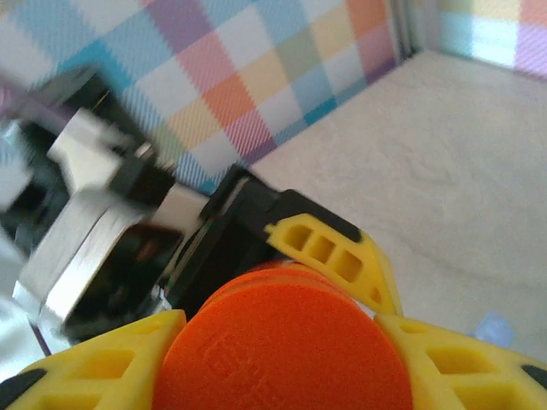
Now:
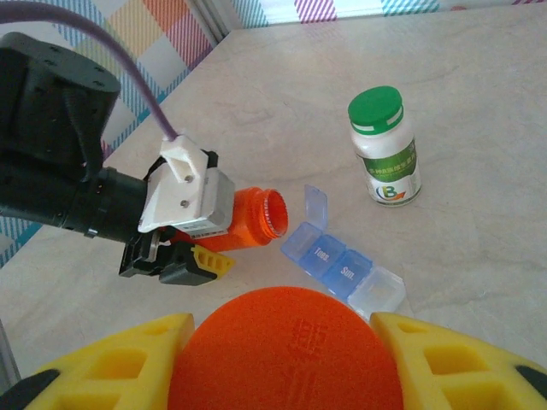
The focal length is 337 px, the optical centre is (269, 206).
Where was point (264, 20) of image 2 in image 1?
[468, 52]
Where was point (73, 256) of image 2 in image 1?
hidden
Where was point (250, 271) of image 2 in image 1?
hidden
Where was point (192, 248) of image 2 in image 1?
hidden
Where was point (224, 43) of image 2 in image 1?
[413, 63]
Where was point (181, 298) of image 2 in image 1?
hidden
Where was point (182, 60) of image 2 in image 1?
[361, 67]
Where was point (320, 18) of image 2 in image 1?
[543, 74]
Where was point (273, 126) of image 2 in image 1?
[452, 197]
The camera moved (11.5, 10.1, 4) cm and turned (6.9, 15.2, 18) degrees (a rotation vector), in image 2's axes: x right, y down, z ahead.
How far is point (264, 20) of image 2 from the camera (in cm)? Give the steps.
In image 1: (468, 52)
Lens distortion: small
Without the rotation = (468, 52) rotated by (-6.9, -15.2, -18) degrees = (315, 76)
Disparity in y = 76 - 20 = 56 px
Pixels from centre = 76 - 206 = -130 px
Depth = (focal length · move down - pixels from centre · move ahead) / disparity = (337 · 10.1 - (-130) · 4) / 56 = (3403.7 - (-520)) / 56 = 3923.7 / 56 = 70.1 cm
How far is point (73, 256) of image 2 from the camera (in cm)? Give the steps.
In image 1: hidden, so can't triangulate
Depth by eye ≈ 50.8 cm
